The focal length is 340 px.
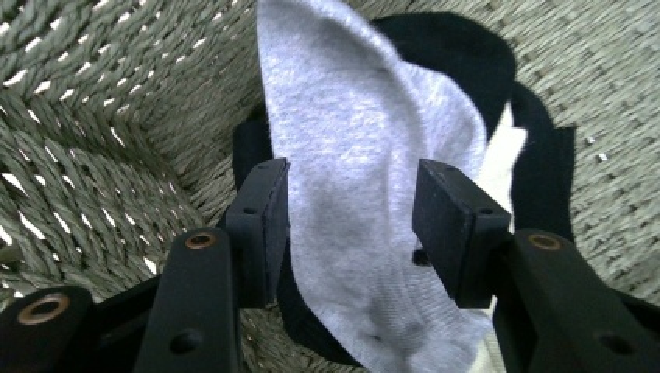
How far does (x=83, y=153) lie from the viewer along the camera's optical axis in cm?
12.2

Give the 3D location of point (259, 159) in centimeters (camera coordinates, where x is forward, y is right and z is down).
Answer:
(14.8, -3.0, -1.2)

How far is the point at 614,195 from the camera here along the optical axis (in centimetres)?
16.6

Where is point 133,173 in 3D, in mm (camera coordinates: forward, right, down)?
(141, -82, -5)

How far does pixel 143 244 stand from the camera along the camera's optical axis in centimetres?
12.0

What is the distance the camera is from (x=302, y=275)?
135 mm

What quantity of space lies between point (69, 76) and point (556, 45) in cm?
21.3

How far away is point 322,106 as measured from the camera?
0.400 feet

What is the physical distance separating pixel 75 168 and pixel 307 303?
0.097 metres

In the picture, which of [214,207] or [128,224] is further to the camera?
[214,207]

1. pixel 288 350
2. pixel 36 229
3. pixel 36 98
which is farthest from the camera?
pixel 288 350

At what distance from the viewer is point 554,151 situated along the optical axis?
155 mm

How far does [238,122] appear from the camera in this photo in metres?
0.176

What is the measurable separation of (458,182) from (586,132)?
123 millimetres

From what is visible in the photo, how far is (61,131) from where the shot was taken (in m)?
0.120

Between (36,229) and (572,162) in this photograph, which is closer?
(36,229)

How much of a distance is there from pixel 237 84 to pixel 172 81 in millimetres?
31

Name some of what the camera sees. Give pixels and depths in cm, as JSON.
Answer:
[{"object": "black sock", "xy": [475, 53], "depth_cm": 13.9}, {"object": "grey sock", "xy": [366, 156], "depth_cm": 12.9}]
